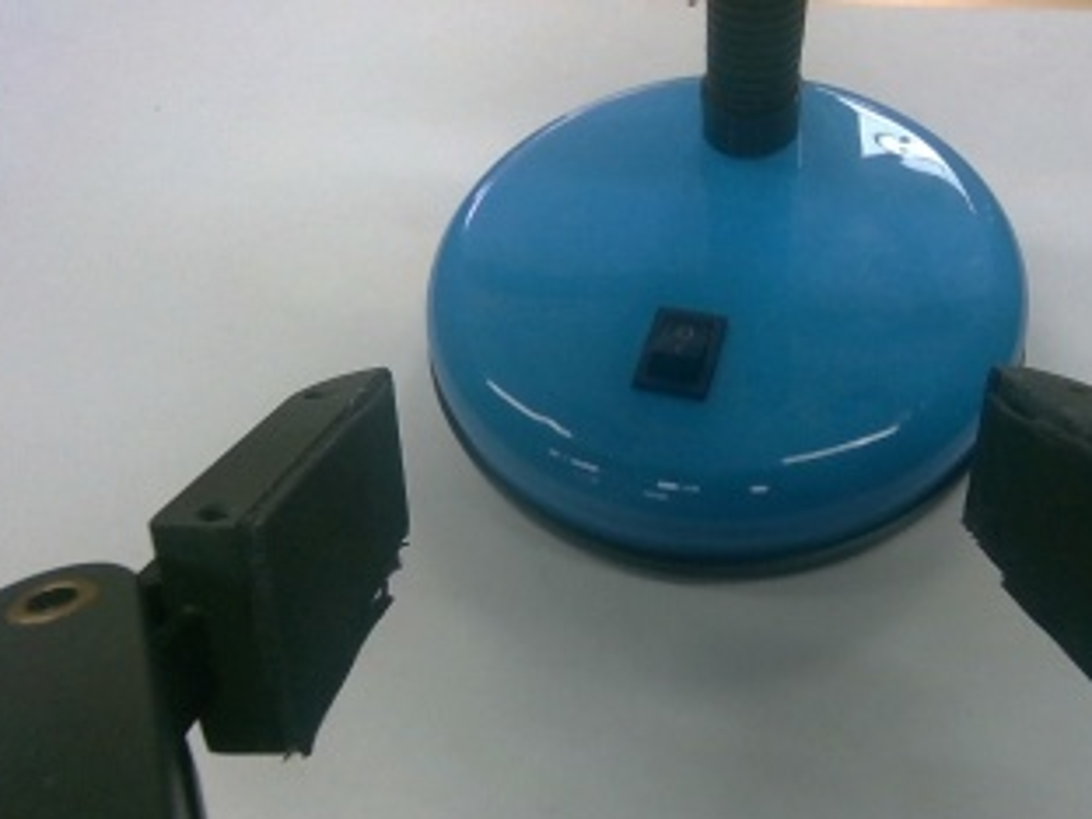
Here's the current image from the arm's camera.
> distance camera the small black rocker switch at x=680, y=351
About 6.2 inches
> Looking at the small black rocker switch at x=680, y=351, how wide is it?
About 0.6 inches
> Along the viewing direction, how far away is the blue desk lamp at x=726, y=316?
About 6.5 inches
